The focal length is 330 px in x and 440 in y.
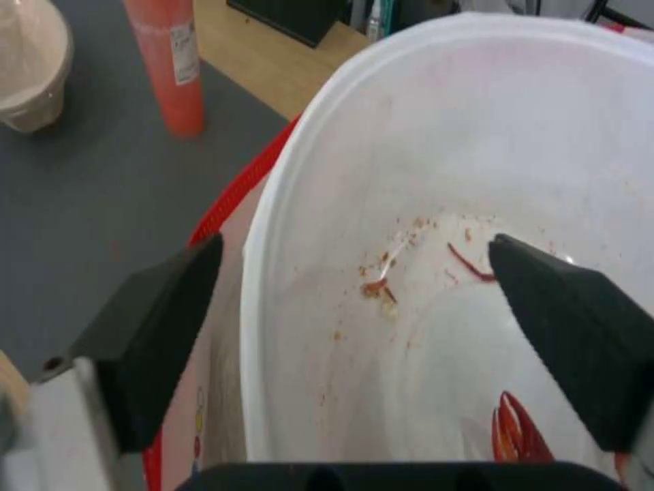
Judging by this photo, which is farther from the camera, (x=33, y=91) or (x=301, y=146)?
(x=33, y=91)

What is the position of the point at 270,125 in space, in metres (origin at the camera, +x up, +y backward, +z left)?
(0.138, -0.522, 0.089)

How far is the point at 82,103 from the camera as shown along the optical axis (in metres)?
0.498

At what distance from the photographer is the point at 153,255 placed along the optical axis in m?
0.402

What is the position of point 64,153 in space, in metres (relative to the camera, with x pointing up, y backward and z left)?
(0.091, -0.454, 0.363)

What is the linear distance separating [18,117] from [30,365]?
0.257m

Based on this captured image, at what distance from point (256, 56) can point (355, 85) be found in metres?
0.526

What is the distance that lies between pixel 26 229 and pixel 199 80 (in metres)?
0.251

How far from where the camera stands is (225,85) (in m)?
0.552

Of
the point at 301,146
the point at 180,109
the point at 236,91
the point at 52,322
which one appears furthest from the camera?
the point at 236,91

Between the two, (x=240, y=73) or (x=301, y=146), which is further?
(x=240, y=73)

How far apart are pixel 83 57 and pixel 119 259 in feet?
1.060

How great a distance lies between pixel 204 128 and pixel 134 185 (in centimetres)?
11.9

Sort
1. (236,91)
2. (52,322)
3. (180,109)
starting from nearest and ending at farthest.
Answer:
(52,322)
(180,109)
(236,91)

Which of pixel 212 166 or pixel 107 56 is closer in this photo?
pixel 212 166

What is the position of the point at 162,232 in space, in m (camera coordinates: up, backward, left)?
(0.009, -0.416, 0.208)

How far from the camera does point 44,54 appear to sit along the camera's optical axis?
495 millimetres

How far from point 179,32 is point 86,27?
0.321m

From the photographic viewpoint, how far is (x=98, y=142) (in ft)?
1.538

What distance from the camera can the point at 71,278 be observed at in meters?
0.378

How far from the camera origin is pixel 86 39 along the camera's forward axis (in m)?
0.564

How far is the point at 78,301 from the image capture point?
367 mm

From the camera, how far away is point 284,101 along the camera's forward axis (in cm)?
55.5
